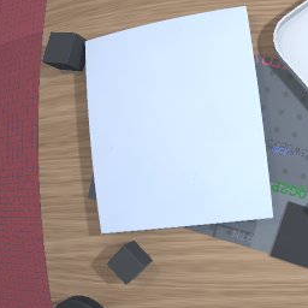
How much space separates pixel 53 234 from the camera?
17.84 inches

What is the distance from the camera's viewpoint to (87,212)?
43.6 centimetres

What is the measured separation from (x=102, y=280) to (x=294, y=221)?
0.246 m

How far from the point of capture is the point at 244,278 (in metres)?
0.367

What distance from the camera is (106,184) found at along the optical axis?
40.3 centimetres

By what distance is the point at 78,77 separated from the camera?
1.480ft

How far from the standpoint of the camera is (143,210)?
1.266 feet

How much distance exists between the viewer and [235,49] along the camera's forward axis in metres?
0.362

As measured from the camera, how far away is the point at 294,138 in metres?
0.358

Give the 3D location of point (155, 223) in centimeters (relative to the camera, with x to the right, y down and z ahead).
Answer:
(0.1, 7.5, 38.1)

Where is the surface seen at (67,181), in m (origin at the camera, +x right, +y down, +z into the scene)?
(-0.112, 0.032, 0.448)
